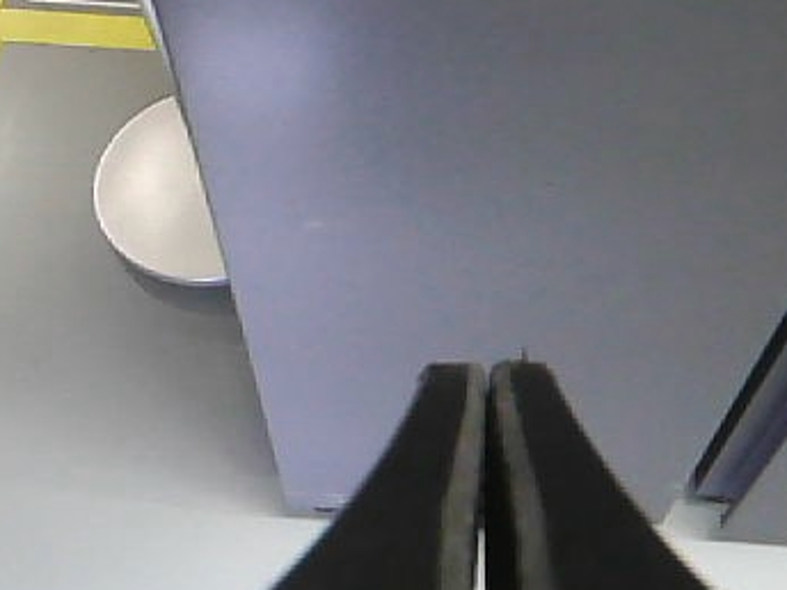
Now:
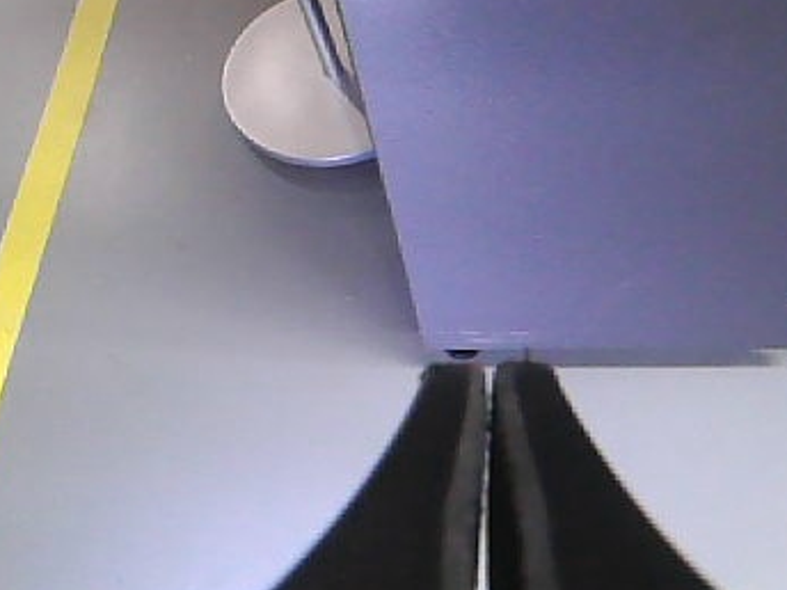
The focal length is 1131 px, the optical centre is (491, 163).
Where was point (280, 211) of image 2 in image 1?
[145, 331]
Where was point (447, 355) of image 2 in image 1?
[310, 505]
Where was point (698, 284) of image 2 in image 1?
hidden
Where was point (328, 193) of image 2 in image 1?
[198, 316]
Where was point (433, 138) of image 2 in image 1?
[310, 334]
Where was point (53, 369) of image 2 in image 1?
out of view
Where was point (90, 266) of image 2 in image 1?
out of view
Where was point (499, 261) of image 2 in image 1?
[371, 436]
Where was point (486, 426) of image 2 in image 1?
on the gripper
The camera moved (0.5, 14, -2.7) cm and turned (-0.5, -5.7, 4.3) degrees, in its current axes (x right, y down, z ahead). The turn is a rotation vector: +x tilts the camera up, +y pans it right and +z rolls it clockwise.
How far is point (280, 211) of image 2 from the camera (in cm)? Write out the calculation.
Same point in image 1: (145, 331)
Lens distortion: small
With the camera's turn undone = (145, 331) rotated by (0.5, 5.7, -4.3) degrees = (278, 338)
Shift in y = 338 − 211 = 127 px
Pixels from centre = 338 − 163 = 175 px
Depth = (focal length × move down − pixels from centre × move ahead) ÷ shift = (1131 × 14 − 175 × (-2.7)) ÷ 127 = (15834 − (-472.5)) ÷ 127 = 16306.5 ÷ 127 = 128.4 cm
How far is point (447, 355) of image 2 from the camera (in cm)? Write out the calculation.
Same point in image 1: (310, 505)
Lens distortion: small
With the camera's turn undone = (310, 505) rotated by (0.5, 5.7, -4.3) degrees = (450, 499)
Shift in y = 499 − 355 = 144 px
Pixels from centre = 499 − 163 = 336 px
Depth = (focal length × move down − pixels from centre × move ahead) ÷ shift = (1131 × 14 − 336 × (-2.7)) ÷ 144 = (15834 − (-907.2)) ÷ 144 = 16741.2 ÷ 144 = 116.3 cm
